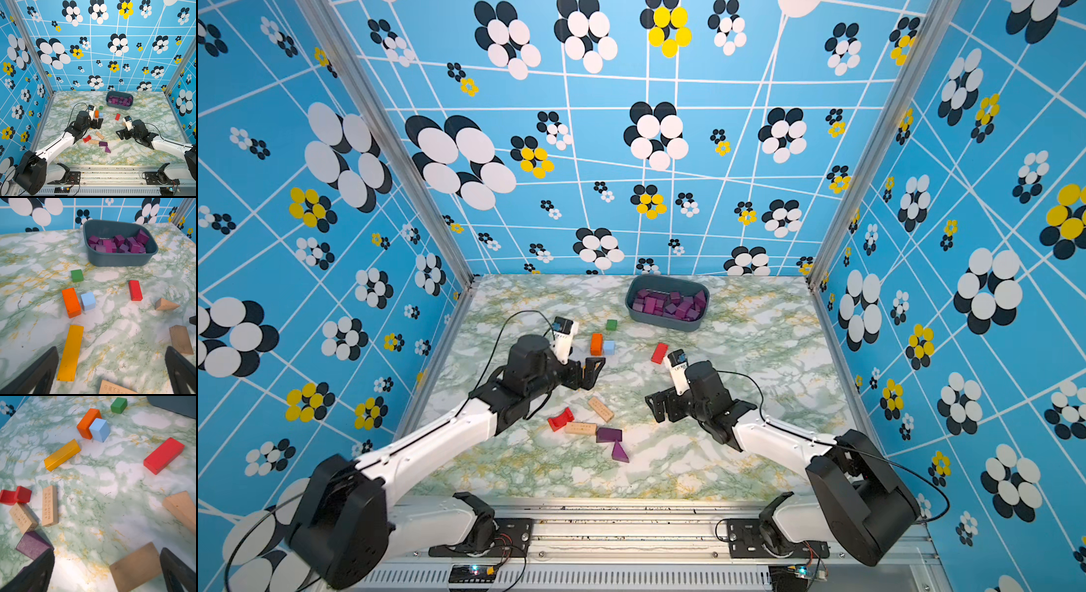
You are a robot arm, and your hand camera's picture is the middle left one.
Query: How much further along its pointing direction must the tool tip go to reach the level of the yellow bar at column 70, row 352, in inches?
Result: Still 3.0in.
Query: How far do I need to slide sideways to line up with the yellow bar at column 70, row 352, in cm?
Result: I'd say 7.6cm to the left.
